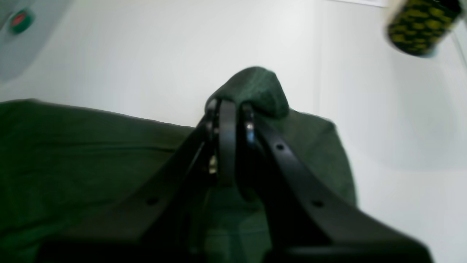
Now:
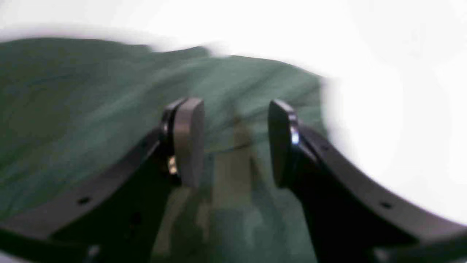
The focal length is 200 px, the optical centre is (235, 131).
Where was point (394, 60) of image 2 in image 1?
[389, 161]
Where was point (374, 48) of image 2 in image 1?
[371, 149]
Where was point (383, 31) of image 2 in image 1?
[379, 135]
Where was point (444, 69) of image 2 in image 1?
[434, 173]
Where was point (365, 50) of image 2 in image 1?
[362, 150]
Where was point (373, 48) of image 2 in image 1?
[370, 149]
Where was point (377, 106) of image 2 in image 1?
[376, 205]
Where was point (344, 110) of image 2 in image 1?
hidden
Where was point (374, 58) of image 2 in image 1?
[371, 159]
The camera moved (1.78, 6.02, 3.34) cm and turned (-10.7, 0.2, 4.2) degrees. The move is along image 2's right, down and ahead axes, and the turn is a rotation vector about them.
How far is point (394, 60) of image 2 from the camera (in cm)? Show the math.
Same point in image 1: (389, 161)
Lens distortion: small
With the camera's turn undone = (389, 161) rotated by (10.7, -0.2, -4.2) degrees = (388, 112)
Parallax in y = 112 − 60 = 52 px
Pixels from centre = 112 − 131 = -19 px
Depth = (focal length × move down − pixels from centre × move ahead) / parallax = (200 × 6.02 − (-19) × 3.34) / 52 = (1204 − (-63.46)) / 52 = 1267.46 / 52 = 24.4 cm
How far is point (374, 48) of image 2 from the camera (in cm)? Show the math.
Same point in image 1: (371, 149)
Lens distortion: small
With the camera's turn undone = (371, 149) rotated by (10.7, -0.2, -4.2) degrees = (370, 102)
Parallax in y = 102 − 48 = 54 px
Pixels from centre = 102 − 131 = -29 px
Depth = (focal length × move down − pixels from centre × move ahead) / parallax = (200 × 6.02 − (-29) × 3.34) / 54 = (1204 − (-96.86)) / 54 = 1300.86 / 54 = 24.1 cm
